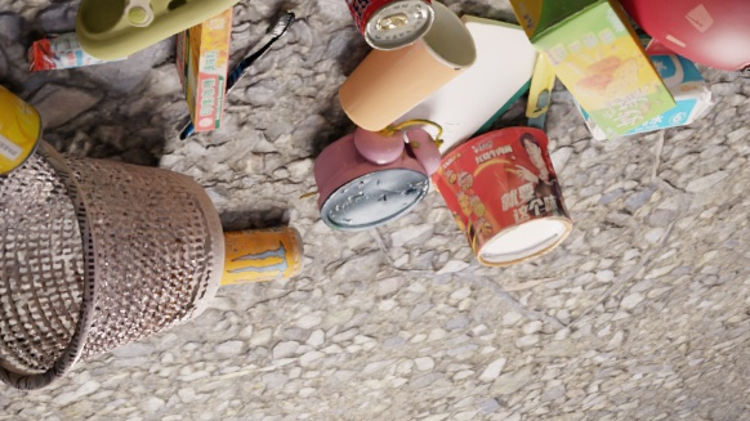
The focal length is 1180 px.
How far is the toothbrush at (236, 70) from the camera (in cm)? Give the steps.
Edges: (293, 10), (180, 139)
Real span across the line of sight ≈ 15.8 cm
Span in pixels = sqrt((293 - 180)^2 + (139 - 10)^2) = 171 px
Depth = focal length * real span / span in pixels = 1180 * 15.8 / 171 = 109.0 cm
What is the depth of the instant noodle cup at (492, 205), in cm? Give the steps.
Edges: (484, 133), (526, 259)
Real span across the line of sight ≈ 14.6 cm
Span in pixels = sqrt((526 - 484)^2 + (259 - 133)^2) = 133 px
Depth = focal length * real span / span in pixels = 1180 * 14.6 / 133 = 129.5 cm
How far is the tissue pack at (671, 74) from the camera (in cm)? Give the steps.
Edges: (592, 135), (701, 72)
Real span across the line of sight ≈ 12.8 cm
Span in pixels = sqrt((701 - 592)^2 + (135 - 72)^2) = 126 px
Depth = focal length * real span / span in pixels = 1180 * 12.8 / 126 = 119.9 cm
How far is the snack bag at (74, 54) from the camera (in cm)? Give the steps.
Edges: (30, 70), (114, 60)
Real span across the line of sight ≈ 7.2 cm
Span in pixels = sqrt((114 - 30)^2 + (70 - 60)^2) = 85 px
Depth = focal length * real span / span in pixels = 1180 * 7.2 / 85 = 100.0 cm
